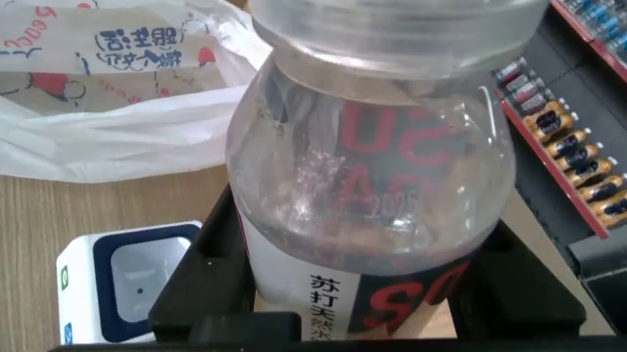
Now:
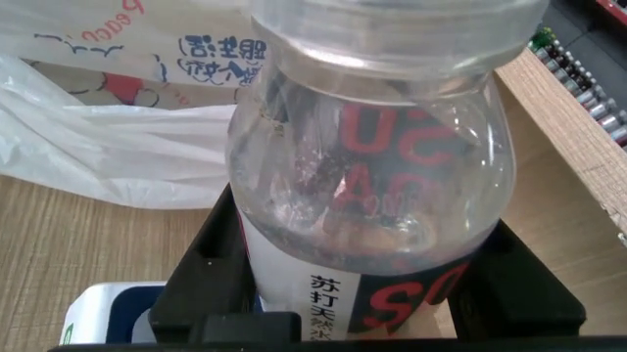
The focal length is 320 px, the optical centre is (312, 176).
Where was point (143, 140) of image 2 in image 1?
[88, 134]
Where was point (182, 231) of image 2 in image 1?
[130, 196]
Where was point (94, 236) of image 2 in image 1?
[60, 209]
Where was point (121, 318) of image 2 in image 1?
[101, 255]
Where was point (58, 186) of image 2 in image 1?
[21, 175]
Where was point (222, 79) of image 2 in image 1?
[141, 66]
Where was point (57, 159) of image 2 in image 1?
[17, 155]
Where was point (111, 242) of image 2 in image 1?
[75, 212]
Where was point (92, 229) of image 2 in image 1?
[57, 204]
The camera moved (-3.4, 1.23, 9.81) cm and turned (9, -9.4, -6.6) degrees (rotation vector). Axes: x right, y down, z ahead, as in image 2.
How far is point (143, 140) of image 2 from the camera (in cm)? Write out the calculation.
In image 1: (88, 134)
Lens distortion: small
With the camera's turn undone = (88, 134) rotated by (-9, 9.4, 6.6) degrees = (164, 166)
Disparity in y = 166 - 140 = 26 px
Pixels from centre = 166 - 176 = -10 px
Depth = (focal length * move down - pixels from centre * move ahead) / disparity = (320 * 1.23 - (-10) * 9.81) / 26 = (393.6 - (-98.1)) / 26 = 491.7 / 26 = 18.9 cm
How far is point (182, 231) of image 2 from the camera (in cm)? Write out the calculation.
In image 1: (130, 196)
Lens distortion: small
With the camera's turn undone = (130, 196) rotated by (-9, 9.4, 6.6) degrees = (188, 227)
Disparity in x = 188 - 182 = 6 px, too small to triangulate
Depth by eye ≈ 26.2 cm
